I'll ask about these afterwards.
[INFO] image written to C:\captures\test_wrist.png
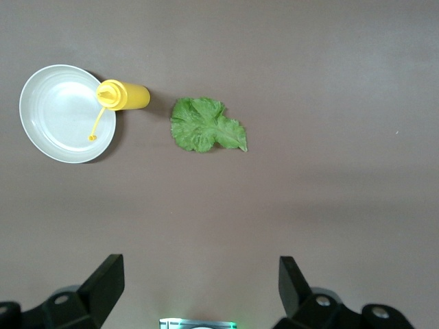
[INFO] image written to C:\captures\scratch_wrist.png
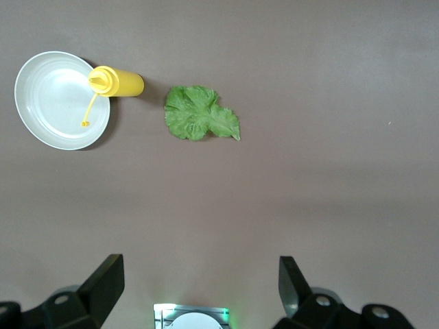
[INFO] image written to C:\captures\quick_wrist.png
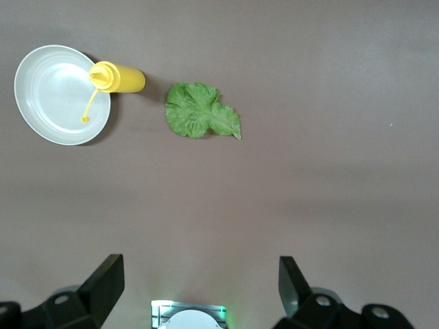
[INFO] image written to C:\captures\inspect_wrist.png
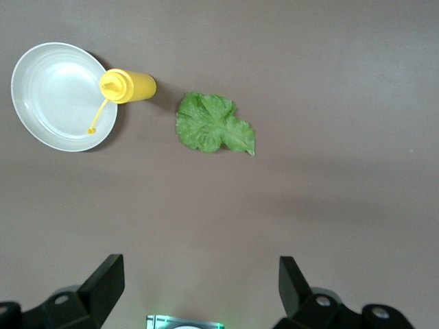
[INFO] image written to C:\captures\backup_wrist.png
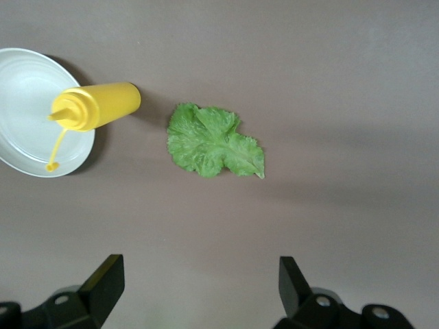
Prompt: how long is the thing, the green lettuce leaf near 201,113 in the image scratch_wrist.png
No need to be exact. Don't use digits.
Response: one hundred forty-four millimetres

